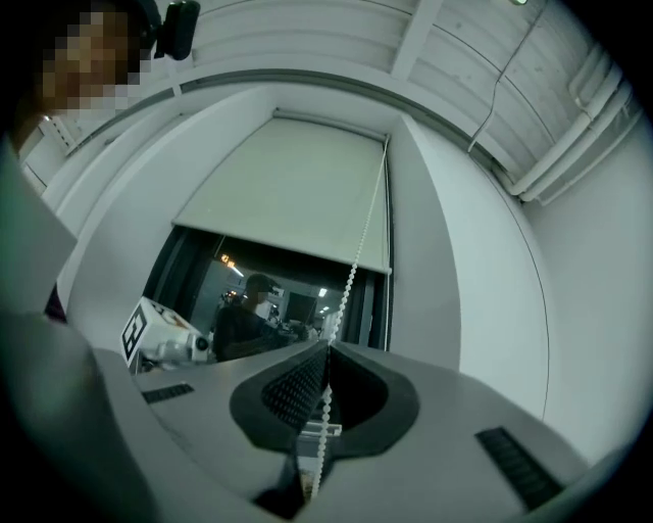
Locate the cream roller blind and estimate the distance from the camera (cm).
(296, 194), 50.8cm
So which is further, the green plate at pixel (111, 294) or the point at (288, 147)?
Not in the image
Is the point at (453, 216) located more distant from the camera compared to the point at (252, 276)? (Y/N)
N
